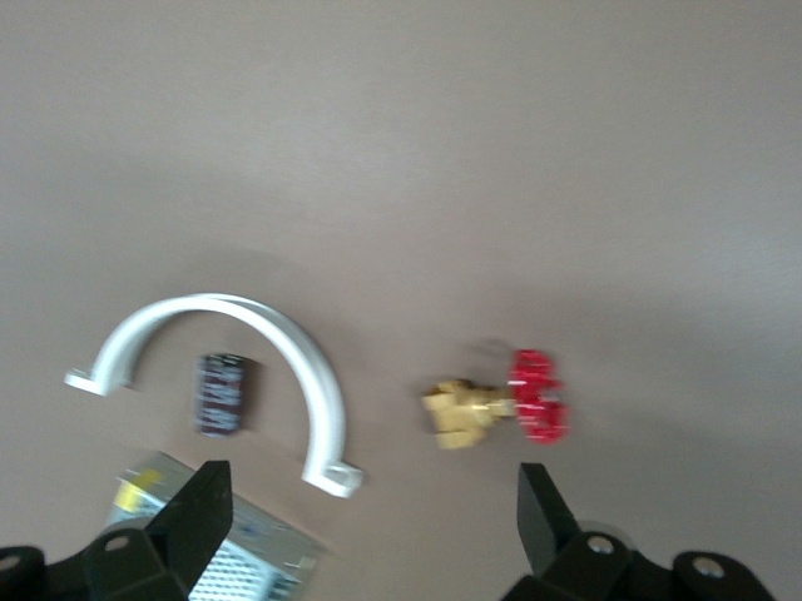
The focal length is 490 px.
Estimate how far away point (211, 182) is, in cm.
30.4
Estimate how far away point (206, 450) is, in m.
0.335
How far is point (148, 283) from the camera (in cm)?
32.2
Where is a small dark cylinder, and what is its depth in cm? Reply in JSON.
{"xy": [221, 392], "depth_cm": 29.7}
